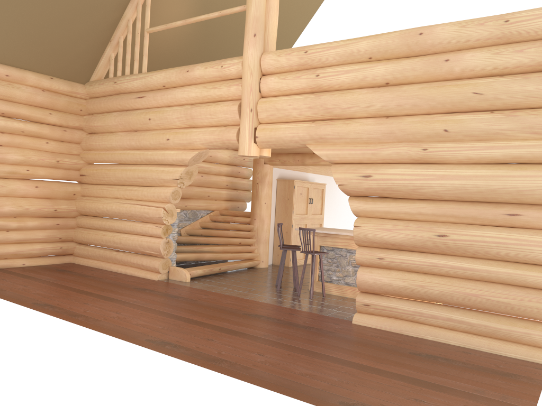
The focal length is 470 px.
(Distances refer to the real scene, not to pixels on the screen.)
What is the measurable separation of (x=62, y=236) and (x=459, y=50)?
9.48 meters

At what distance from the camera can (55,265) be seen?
11.0m

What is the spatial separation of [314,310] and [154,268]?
3772 mm

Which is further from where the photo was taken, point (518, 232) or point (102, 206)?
point (102, 206)

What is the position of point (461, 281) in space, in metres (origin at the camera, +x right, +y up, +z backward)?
(2.61, -1.08, -6.42)

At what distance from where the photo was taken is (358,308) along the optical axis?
23.7ft

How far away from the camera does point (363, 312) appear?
7223 mm

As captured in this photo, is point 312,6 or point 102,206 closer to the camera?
point 102,206

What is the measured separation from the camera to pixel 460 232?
252 inches

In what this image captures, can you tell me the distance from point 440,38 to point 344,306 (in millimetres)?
4617

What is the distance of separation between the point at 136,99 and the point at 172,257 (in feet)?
11.8

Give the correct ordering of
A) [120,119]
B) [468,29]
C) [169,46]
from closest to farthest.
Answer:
1. [468,29]
2. [120,119]
3. [169,46]

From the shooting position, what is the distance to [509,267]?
607 cm

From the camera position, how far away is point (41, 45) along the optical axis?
1023cm

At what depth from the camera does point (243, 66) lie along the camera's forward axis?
8.56m

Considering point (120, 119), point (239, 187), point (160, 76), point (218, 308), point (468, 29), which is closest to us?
point (468, 29)

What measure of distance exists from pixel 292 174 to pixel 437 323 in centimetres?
793

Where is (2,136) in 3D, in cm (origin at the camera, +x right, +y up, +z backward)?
(-575, 142, -1004)

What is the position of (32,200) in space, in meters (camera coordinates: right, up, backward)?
(-5.42, 0.07, -10.67)

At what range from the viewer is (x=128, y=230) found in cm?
1041

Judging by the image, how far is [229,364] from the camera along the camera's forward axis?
5116mm

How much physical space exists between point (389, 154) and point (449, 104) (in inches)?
42.6

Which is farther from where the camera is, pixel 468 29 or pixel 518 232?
pixel 468 29
